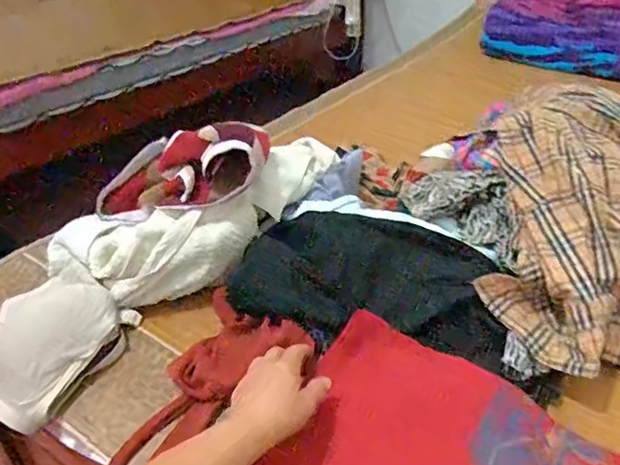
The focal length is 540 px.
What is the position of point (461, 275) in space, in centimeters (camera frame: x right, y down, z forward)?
(18.4, 5.3, 65.0)

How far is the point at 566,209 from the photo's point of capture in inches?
25.43

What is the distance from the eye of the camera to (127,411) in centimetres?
62.2

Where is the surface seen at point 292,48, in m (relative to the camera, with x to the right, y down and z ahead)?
(-0.075, -0.786, 2.323)

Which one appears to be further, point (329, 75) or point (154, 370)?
point (329, 75)

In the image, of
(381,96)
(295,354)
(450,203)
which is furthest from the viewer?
(381,96)

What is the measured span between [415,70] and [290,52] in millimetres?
979

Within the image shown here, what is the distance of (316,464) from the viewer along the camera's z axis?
0.550 m

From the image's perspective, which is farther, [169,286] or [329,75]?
[329,75]

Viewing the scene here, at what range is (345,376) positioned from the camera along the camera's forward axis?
0.592 m

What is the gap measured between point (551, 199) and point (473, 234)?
12.7 cm

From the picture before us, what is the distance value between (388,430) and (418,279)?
0.187 metres

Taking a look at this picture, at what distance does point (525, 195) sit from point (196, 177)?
427 millimetres

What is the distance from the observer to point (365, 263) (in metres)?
0.682

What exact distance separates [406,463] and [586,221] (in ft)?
1.138

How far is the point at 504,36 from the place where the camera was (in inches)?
64.22

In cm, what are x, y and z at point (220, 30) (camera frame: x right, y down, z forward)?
(-33.7, -76.4, 206.6)

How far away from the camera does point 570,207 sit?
644 mm

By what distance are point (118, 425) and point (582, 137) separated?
683 mm

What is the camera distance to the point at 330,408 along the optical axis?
566 mm

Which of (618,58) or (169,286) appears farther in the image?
(618,58)

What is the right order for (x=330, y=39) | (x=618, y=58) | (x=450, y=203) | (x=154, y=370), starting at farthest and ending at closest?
(x=330, y=39)
(x=618, y=58)
(x=450, y=203)
(x=154, y=370)

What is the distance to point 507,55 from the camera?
1628mm
